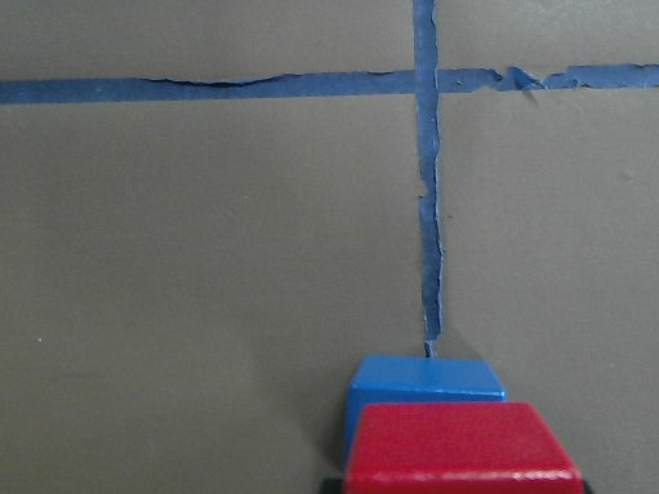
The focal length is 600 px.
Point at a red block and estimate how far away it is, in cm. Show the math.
Pixel: (457, 448)
Edges: (352, 448), (562, 448)
Apparent span = 562 − 352 = 210 px
Actual span ≈ 4.9 cm
Depth = focal length × actual span / apparent span = 600 × 4.9 / 210 = 14.0 cm
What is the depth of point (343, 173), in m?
0.244
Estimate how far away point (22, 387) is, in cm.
23.4
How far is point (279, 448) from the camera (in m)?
0.233
